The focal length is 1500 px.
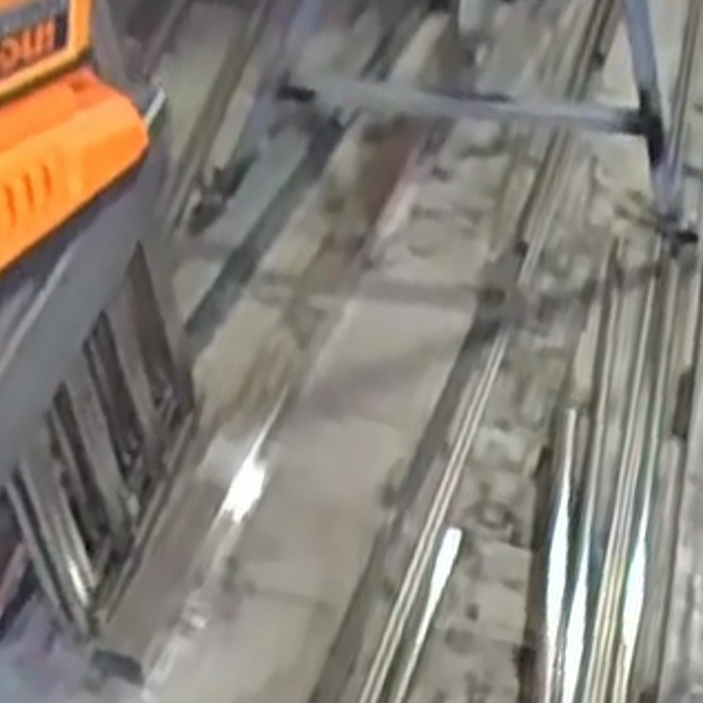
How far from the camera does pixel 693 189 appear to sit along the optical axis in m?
1.88

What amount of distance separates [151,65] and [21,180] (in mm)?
1527

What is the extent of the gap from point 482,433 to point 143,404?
0.38 metres

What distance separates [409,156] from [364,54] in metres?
0.37

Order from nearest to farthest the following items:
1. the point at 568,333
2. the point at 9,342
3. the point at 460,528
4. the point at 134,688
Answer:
the point at 9,342
the point at 134,688
the point at 460,528
the point at 568,333

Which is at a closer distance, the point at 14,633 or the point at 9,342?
the point at 9,342

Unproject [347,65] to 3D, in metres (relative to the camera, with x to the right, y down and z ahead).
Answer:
(-0.006, -0.417, 2.173)

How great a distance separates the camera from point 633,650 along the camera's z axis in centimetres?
150.2

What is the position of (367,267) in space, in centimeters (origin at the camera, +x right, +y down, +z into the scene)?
(1.9, -10.5, 186.3)

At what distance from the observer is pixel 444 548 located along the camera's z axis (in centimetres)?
156.4

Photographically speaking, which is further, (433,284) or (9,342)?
(433,284)

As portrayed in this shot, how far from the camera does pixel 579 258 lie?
1.86m

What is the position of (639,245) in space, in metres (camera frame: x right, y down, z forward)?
(0.365, -0.135, 1.889)

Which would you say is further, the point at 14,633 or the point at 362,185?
the point at 362,185

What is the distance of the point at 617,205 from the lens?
1.93 meters

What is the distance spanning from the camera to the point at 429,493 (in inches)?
63.39

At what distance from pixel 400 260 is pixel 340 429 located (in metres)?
0.30

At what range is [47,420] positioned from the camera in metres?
1.35

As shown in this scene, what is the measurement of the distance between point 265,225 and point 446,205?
0.25 m

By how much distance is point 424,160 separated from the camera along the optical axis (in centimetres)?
194.8

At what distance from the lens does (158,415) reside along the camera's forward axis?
157.1 cm

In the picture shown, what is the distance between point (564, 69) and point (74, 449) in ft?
3.87

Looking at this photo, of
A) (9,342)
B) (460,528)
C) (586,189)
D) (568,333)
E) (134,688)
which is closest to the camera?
(9,342)
